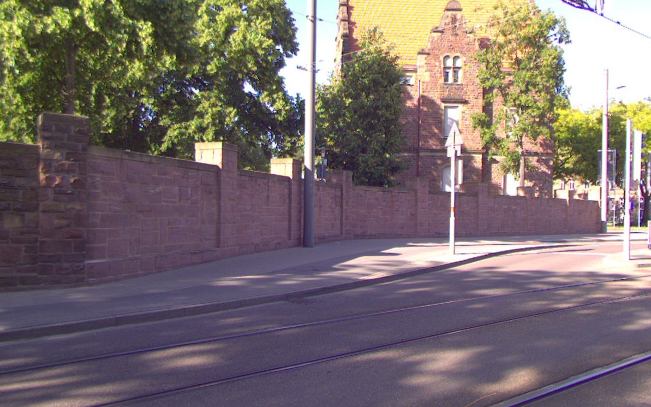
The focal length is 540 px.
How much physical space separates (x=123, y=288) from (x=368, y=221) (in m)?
14.8

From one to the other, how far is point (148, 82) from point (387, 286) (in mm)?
32385

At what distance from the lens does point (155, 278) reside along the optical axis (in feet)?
31.6

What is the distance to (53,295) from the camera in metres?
7.88

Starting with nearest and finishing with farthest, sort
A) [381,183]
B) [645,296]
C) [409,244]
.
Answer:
[645,296], [409,244], [381,183]

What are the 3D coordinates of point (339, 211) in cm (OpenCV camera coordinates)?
(54, 31, 2110)

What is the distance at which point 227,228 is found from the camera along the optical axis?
43.5 feet

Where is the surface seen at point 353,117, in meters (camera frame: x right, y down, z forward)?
(1.36, -3.99, 26.12)

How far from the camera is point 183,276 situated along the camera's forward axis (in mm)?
9853

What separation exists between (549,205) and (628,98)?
34206 mm

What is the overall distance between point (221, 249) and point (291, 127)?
22617 millimetres

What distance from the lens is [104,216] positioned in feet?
31.0

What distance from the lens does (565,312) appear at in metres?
7.98

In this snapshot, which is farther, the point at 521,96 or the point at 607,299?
the point at 521,96

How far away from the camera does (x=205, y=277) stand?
978 cm

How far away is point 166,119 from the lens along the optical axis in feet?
107

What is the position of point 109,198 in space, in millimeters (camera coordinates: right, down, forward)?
(-3891, -89, 9574)

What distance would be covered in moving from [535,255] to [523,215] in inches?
592

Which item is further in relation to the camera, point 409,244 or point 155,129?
point 155,129

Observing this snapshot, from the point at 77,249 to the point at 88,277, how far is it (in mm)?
493

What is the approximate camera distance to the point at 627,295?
9.81m

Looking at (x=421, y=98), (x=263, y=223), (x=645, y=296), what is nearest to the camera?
(x=645, y=296)

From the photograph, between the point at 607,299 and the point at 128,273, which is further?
the point at 128,273
